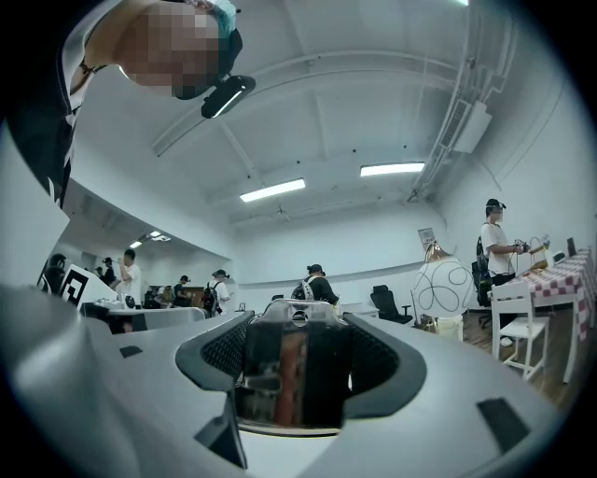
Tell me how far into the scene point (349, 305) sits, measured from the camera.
roughly 198 centimetres

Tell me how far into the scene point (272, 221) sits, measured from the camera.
roughly 367 centimetres

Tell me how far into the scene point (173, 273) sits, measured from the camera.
roughly 395 centimetres

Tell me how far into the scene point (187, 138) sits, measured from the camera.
roughly 152 centimetres

